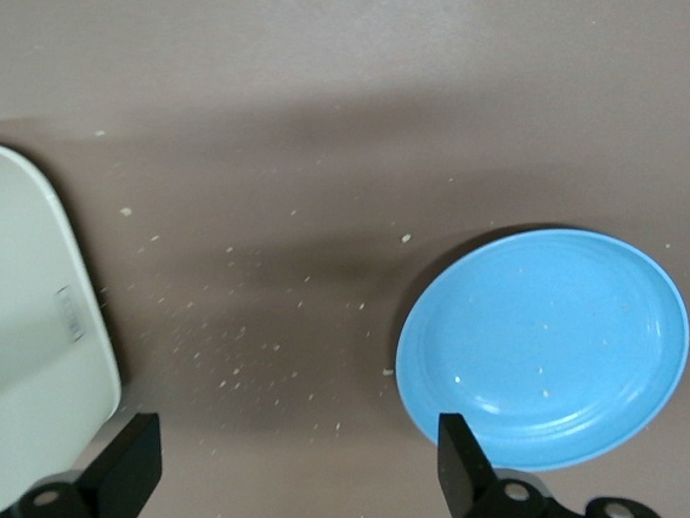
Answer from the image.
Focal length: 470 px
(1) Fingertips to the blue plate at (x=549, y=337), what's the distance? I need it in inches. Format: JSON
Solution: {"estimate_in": 10}
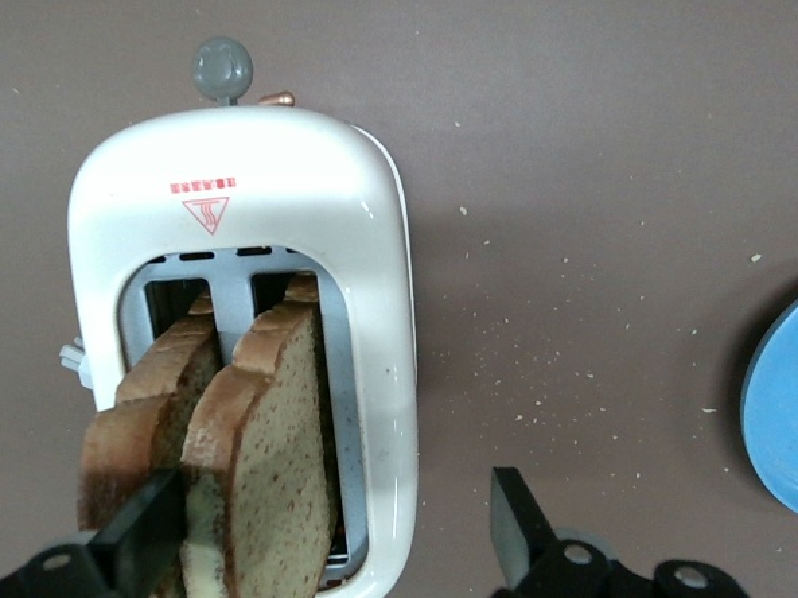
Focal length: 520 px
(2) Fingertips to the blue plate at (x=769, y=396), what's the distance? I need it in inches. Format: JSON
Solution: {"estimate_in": 13}
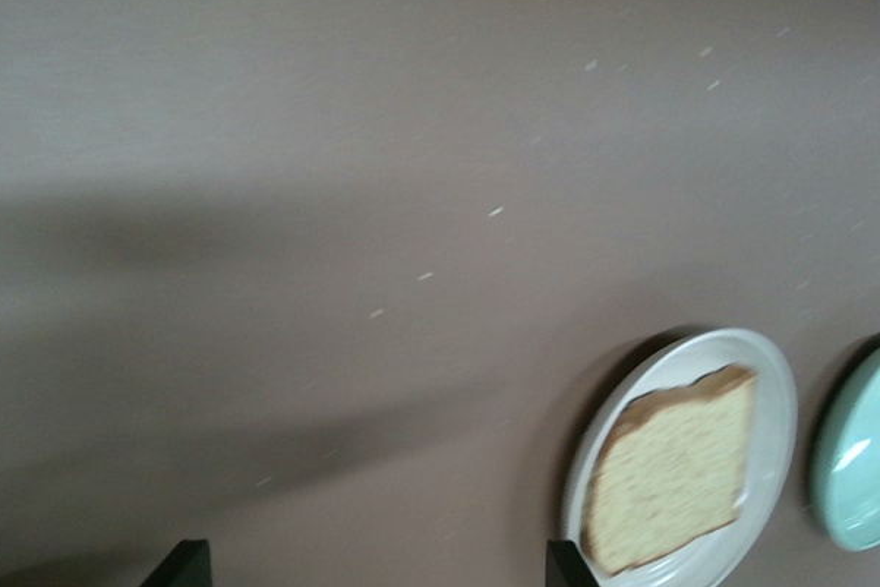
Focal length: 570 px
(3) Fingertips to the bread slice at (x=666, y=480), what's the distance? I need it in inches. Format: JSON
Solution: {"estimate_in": 11}
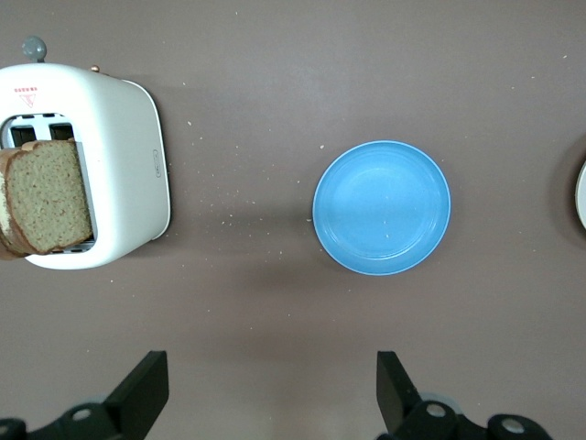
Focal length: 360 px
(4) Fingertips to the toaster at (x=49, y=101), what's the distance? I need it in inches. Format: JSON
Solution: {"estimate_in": 14}
